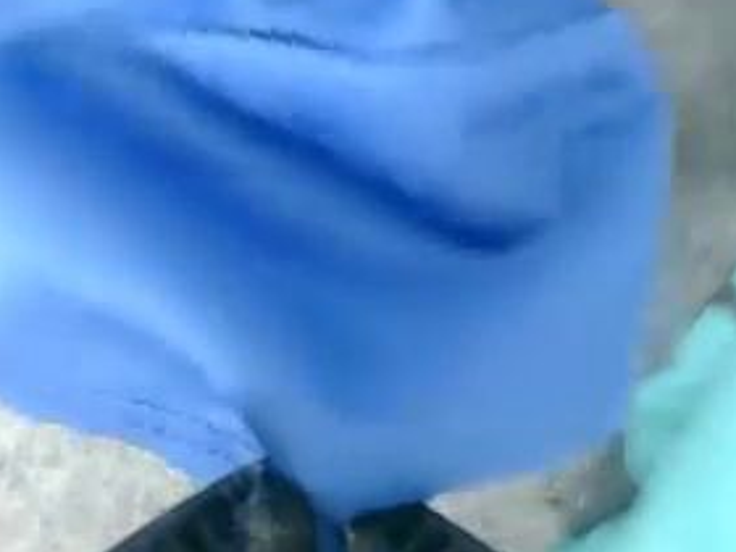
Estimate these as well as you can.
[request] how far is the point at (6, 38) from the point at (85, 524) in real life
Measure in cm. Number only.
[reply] 9.5
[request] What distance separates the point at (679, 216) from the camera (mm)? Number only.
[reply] 189
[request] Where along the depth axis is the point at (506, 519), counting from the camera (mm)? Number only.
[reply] 214
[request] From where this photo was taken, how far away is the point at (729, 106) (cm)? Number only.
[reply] 18.1
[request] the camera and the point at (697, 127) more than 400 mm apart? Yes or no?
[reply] no
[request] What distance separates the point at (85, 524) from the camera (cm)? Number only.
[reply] 21.7
